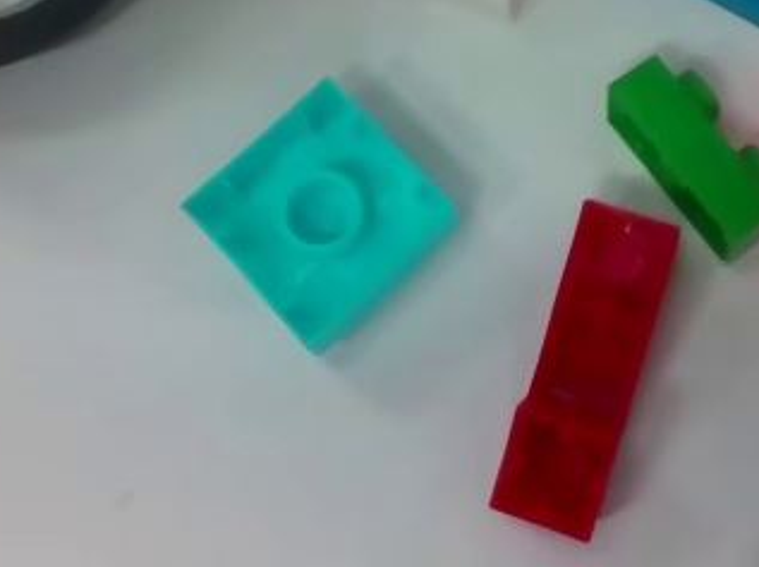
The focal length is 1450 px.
[INFO] Euclidean distance the dark red bar at pixel 585,367 to the teal square at pixel 322,211 (cm): 5
[INFO] the teal square at pixel 322,211 distance from viewpoint (cm): 23
[INFO] the dark red bar at pixel 585,367 tip-to-tip length (cm): 5
